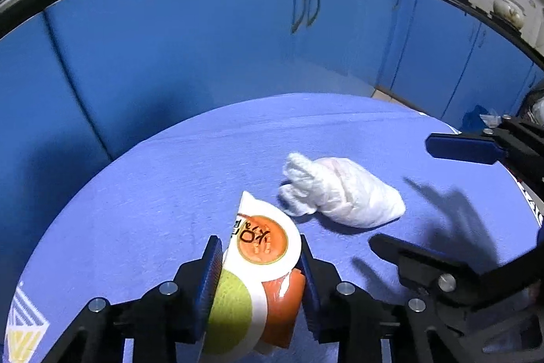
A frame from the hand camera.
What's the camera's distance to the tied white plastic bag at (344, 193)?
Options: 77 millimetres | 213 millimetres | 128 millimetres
128 millimetres
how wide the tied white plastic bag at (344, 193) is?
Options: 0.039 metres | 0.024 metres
0.039 metres
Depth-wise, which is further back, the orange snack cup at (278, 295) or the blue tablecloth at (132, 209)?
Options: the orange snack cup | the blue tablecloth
the blue tablecloth
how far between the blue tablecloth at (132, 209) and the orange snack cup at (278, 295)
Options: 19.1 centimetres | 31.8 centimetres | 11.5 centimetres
11.5 centimetres
